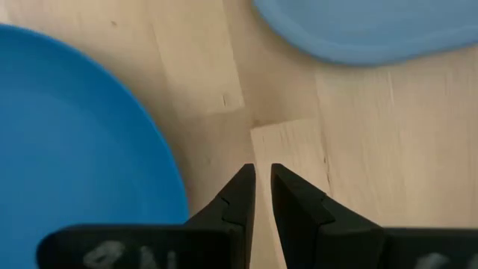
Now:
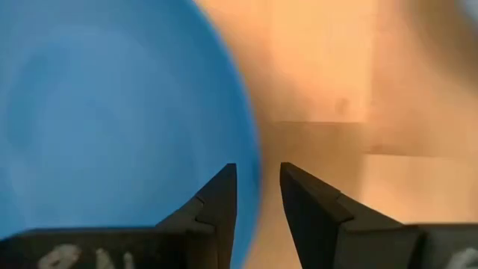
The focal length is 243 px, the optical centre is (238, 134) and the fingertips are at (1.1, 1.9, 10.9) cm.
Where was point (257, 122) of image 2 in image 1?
[162, 132]
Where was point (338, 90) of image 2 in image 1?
[219, 87]
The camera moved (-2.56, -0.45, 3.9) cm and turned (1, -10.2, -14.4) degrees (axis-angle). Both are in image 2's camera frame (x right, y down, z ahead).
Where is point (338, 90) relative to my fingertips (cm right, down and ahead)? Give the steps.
Same point in image 1: (219, 87)
Lens distortion: small
Corrected for the turn = (219, 87) rotated by (-1, 10.2, 14.4) degrees = (274, 93)
Shift in x = 274 - 338 = -64 px
Pixels from centre = 274 - 238 = 36 px
Depth = (focal length * move right - pixels from centre * move ahead) / shift = (243 * (-2.56) - 36 * 3.9) / (-64) = (-622.08 - 140.4) / (-64) = -762.48 / (-64) = 11.9 cm
Right of the camera = (x - centre x) * depth / focal length = (338 - 238) * 11.9 / 243 = 4.9 cm
Down from the camera = (y - centre y) * depth / focal length = (90 - 134) * 11.9 / 243 = -2.2 cm
Offset = (right, down, depth) - fingertips = (4.9, -2.2, 11.9) - (1.1, 1.9, 10.9) = (3.8, -4.1, 1.0) cm
Between the fingers? no
